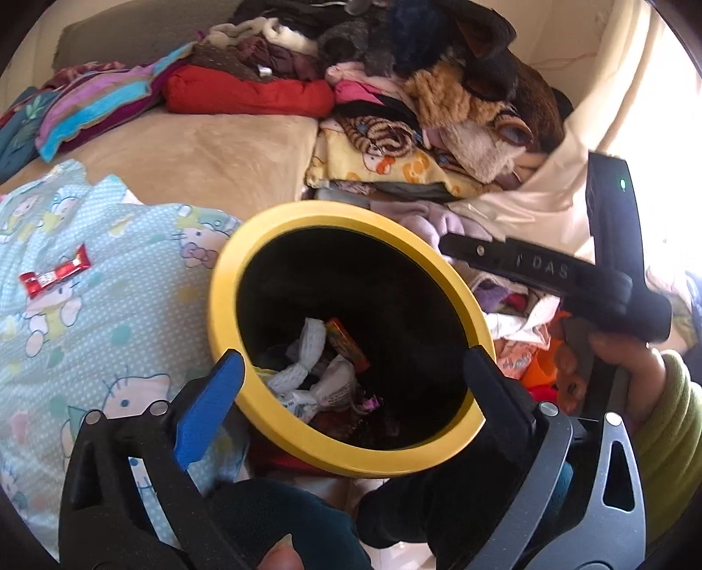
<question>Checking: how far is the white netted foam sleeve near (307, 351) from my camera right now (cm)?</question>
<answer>36.3</answer>
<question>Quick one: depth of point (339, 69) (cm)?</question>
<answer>62.8</answer>
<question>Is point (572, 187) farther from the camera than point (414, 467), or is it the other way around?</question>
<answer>point (572, 187)</answer>
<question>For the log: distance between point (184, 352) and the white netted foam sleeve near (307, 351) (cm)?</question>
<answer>19.7</answer>
